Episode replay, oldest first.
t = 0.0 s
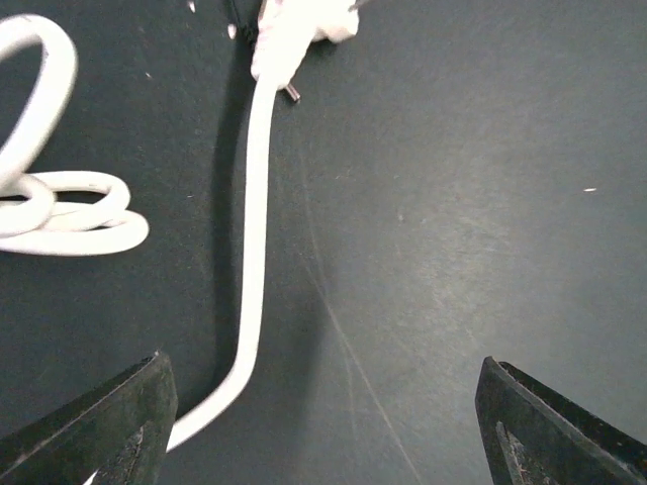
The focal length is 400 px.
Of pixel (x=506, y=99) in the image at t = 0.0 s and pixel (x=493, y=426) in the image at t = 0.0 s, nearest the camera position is pixel (x=493, y=426) in the image at t = 0.0 s.
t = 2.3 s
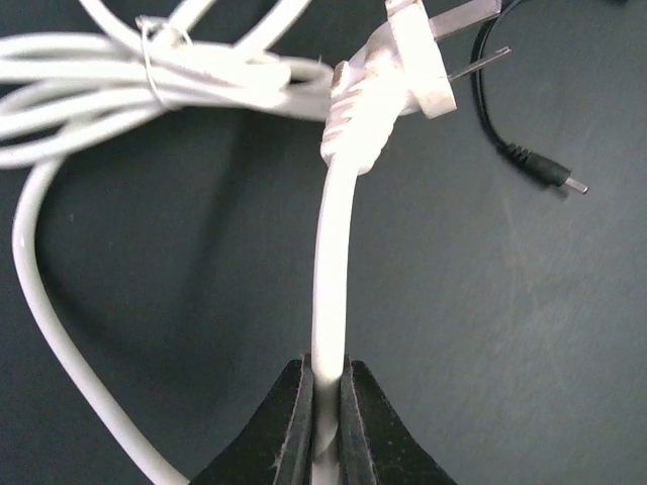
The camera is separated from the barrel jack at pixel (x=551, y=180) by 16.7 centimeters.
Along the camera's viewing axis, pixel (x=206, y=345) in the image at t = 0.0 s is 15.3 centimeters out.
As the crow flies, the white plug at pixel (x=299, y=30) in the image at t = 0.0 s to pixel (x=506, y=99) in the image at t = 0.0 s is 9.1 centimeters.
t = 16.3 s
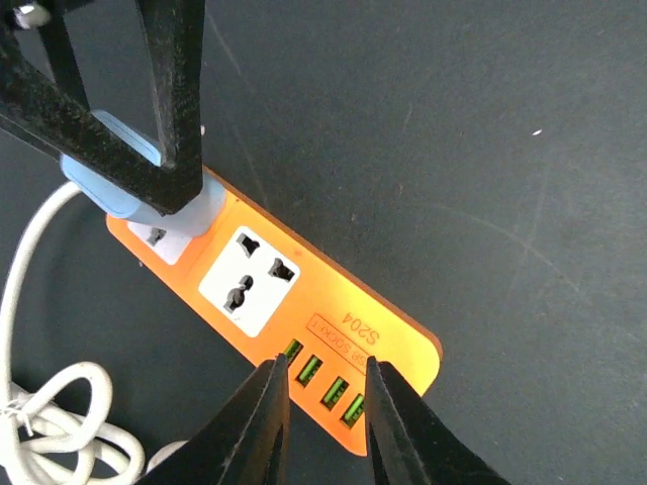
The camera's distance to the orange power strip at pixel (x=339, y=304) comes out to 14.6 centimeters.
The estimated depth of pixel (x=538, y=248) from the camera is 15.8 centimeters.
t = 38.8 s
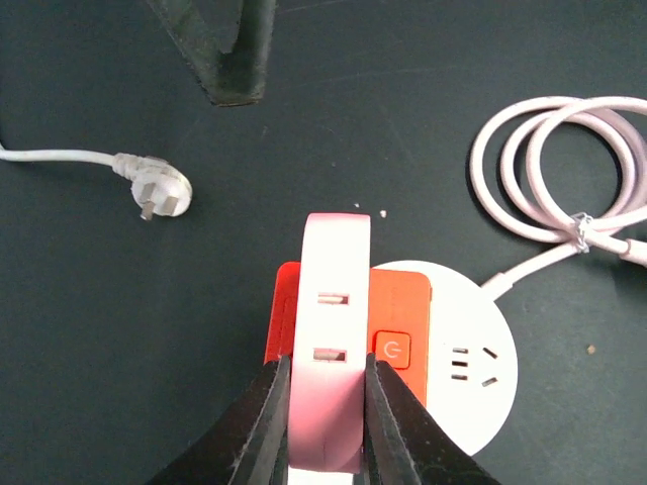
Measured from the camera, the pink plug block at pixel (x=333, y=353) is 9.1 centimeters away.
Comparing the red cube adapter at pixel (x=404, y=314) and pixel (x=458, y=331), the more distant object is pixel (x=458, y=331).
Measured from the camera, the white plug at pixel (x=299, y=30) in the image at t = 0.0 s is 13.6 centimeters away.
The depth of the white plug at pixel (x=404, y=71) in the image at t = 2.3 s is 9.7 centimeters.
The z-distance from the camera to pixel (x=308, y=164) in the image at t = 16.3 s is 19.2 centimeters.
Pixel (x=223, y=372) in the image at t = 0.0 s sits 15.4 centimeters from the camera.
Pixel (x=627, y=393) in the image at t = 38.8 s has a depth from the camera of 20.9 centimeters.
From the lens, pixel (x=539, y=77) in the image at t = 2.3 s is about 16.9 centimeters away.
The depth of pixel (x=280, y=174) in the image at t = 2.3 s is 17.1 centimeters.
